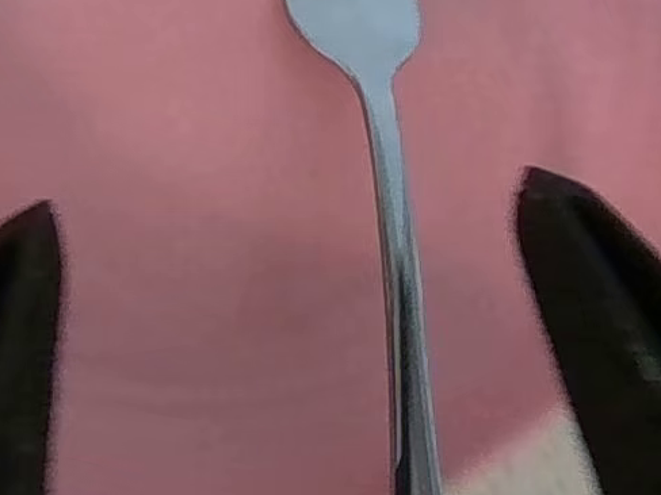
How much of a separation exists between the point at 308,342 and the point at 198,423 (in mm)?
25

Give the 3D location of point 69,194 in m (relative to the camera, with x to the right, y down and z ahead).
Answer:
(-0.047, -0.010, 0.153)

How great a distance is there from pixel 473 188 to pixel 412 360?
3.8 cm

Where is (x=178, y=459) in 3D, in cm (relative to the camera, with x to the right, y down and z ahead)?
(-2.6, 3.5, 14.4)

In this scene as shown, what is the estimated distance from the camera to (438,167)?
17.3cm

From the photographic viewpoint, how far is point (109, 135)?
15.6 centimetres

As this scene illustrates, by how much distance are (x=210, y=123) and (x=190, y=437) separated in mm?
57

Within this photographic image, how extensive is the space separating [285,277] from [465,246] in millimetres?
36

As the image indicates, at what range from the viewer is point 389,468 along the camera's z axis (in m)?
0.15

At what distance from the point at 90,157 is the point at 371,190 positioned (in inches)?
2.09

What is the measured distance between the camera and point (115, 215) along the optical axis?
155 mm

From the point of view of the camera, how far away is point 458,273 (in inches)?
6.73

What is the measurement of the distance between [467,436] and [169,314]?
2.18 inches

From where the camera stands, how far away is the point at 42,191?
5.96 inches

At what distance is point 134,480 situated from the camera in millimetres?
140

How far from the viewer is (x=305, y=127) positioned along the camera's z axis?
166mm

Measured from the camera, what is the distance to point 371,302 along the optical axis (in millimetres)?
166

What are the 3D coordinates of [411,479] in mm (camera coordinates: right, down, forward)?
(13, 38, 146)
